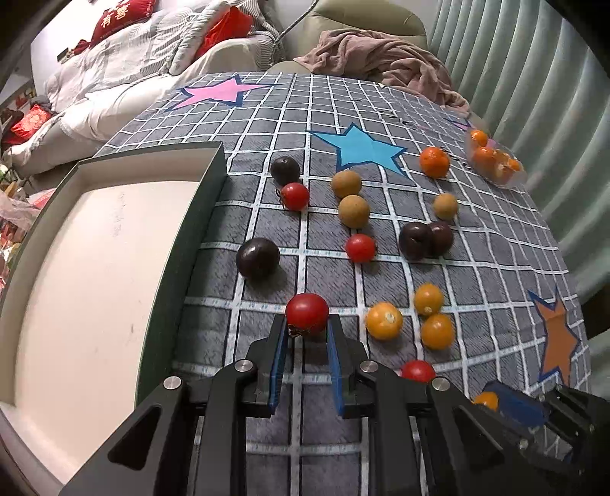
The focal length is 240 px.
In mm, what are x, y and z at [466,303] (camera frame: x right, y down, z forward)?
(128, 34, 156)

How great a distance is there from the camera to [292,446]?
0.321 ft

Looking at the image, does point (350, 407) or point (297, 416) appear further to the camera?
point (297, 416)

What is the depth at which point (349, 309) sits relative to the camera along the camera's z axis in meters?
0.146

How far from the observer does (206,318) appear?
132mm

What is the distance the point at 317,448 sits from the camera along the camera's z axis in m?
0.098

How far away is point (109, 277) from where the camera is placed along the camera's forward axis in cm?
13.2

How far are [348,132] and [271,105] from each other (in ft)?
0.449

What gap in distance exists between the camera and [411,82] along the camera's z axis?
66.1cm

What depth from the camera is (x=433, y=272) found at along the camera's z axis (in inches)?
6.64

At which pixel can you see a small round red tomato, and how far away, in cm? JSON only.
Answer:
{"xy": [307, 313], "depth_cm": 11.3}

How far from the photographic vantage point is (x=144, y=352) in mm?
83

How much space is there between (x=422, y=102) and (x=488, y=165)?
12.67 inches

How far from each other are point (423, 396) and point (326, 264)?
0.111 m

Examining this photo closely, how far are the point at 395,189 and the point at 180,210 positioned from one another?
7.95 inches

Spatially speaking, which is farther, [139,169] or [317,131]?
[317,131]

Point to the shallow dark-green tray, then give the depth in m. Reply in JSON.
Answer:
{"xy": [183, 225], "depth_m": 0.126}

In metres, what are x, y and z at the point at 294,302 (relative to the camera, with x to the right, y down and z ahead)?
(-0.007, 0.021, 0.118)

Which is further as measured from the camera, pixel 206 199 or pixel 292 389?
pixel 206 199

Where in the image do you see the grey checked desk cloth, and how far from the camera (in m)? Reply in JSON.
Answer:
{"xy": [477, 275], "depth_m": 0.172}
